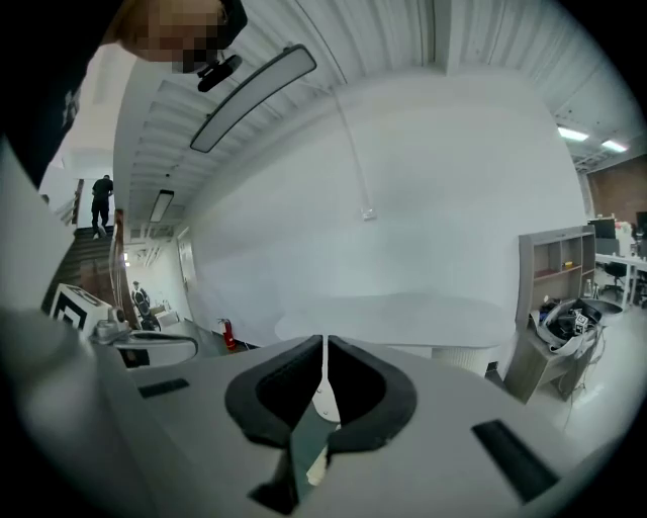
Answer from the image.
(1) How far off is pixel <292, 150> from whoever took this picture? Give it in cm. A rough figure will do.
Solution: 117 cm.
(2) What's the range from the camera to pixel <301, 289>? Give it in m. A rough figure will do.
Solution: 1.28 m.
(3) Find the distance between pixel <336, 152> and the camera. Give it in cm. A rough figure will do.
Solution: 101 cm.
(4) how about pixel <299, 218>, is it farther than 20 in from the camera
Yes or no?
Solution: Yes.
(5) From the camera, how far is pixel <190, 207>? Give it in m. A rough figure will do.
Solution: 2.23 m.
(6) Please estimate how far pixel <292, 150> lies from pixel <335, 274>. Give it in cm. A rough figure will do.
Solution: 114 cm.
